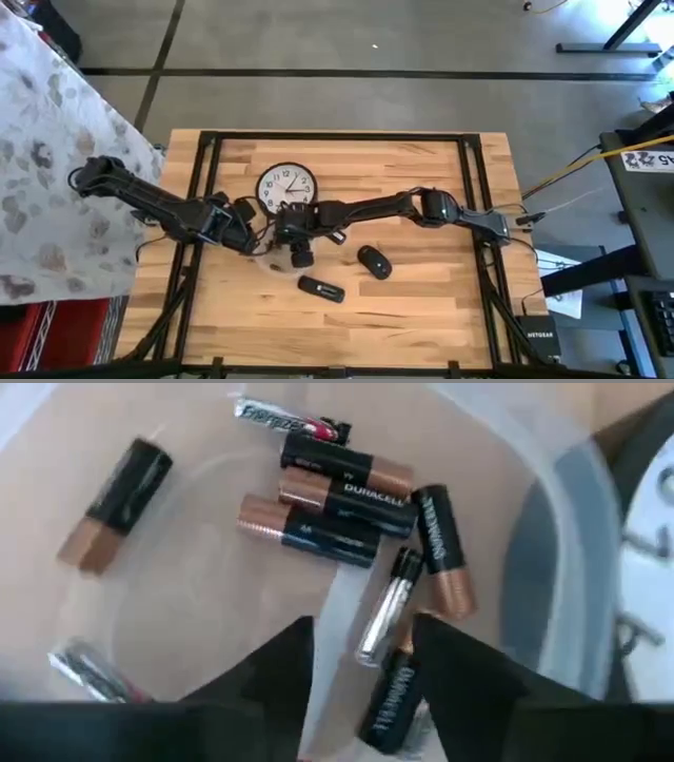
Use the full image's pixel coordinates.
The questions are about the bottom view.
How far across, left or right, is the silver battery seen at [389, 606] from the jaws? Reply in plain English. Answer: The side offset from the fingertips to the silver battery seen at [389, 606] works out to 9 mm to the right.
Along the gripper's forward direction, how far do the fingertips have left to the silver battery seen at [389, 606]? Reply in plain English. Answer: The approach-axis offset between the TCP and the silver battery seen at [389, 606] is 15 mm.
